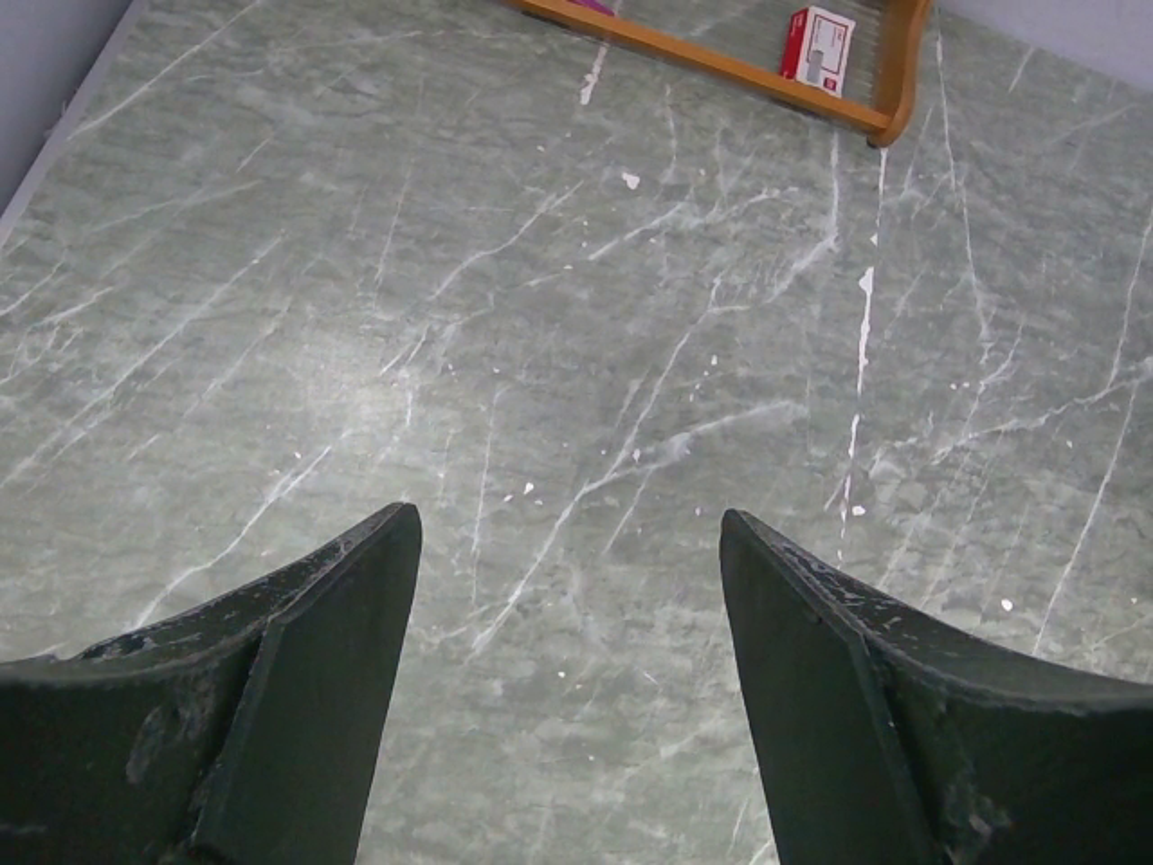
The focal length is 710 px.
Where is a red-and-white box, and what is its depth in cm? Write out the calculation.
Position in the image: (818, 40)
Opposite edges: (786, 42), (847, 56)
Apparent span = sqrt((847 - 786)^2 + (56 - 42)^2) = 63 px
Real span ≈ 4.5 cm
Depth = focal length * real span / apparent span = 710 * 4.5 / 63 = 50.7 cm
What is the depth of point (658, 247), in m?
0.459
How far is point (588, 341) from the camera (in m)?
0.430
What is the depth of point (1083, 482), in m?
0.475
